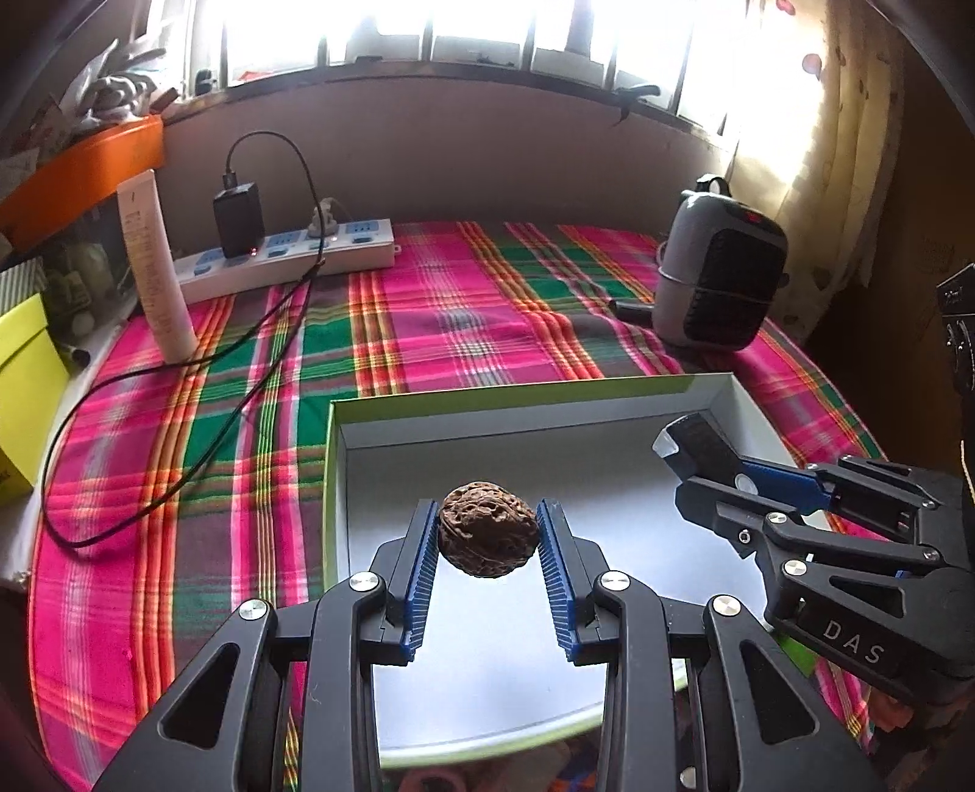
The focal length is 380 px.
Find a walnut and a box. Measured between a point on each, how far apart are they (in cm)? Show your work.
Walnut: at (488, 529), depth ~ 10.2 cm
Box: at (720, 398), depth ~ 22.2 cm
Gap across the image ~ 16.5 cm
Depth gap = 22.2 - 10.2 = 12.0 cm
Straight-line distance = sqrt(gap across the image**2 + depth gap**2) = sqrt(16.5**2 + 12.0**2) = 20.4 cm
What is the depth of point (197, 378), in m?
0.206
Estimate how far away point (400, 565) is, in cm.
8.5
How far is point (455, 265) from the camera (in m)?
0.338
